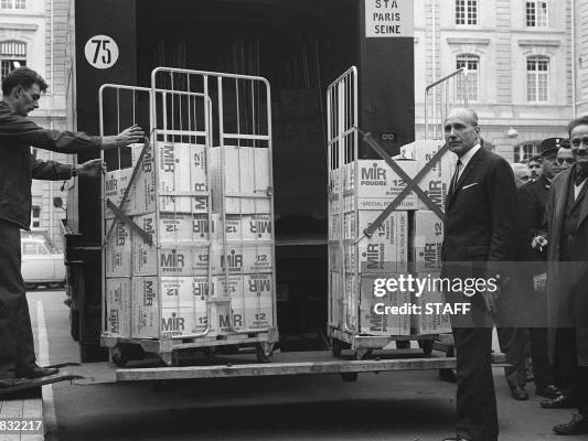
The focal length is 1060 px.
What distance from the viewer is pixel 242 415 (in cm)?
819

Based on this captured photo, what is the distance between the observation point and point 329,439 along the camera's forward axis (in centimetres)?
710

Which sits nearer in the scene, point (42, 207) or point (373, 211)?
point (373, 211)

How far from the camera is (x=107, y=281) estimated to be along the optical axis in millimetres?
7570

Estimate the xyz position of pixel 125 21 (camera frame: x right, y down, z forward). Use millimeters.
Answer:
(-1236, -1458, 7777)

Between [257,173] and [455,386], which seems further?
[455,386]

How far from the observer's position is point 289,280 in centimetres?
881

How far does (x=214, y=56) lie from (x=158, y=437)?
14.4ft

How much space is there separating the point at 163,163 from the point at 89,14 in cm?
152

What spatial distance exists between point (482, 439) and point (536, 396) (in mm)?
2990

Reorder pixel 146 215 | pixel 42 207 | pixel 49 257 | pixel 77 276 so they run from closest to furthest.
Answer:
pixel 146 215 < pixel 77 276 < pixel 49 257 < pixel 42 207

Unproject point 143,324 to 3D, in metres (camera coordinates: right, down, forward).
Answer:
(-0.99, 0.69, 6.99)

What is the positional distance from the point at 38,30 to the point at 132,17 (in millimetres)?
43245

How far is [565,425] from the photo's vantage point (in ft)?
23.6

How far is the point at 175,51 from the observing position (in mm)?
10319

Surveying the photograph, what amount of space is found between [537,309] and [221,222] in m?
3.50

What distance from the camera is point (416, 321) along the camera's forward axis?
7323mm

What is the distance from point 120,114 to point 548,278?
10.8ft

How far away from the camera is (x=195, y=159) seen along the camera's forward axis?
23.0 feet

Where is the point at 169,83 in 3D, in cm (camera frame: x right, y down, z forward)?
(-124, -137, 1059)

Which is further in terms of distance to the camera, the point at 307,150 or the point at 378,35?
the point at 307,150

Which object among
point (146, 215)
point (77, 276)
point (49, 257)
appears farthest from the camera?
point (49, 257)

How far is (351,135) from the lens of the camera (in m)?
8.34
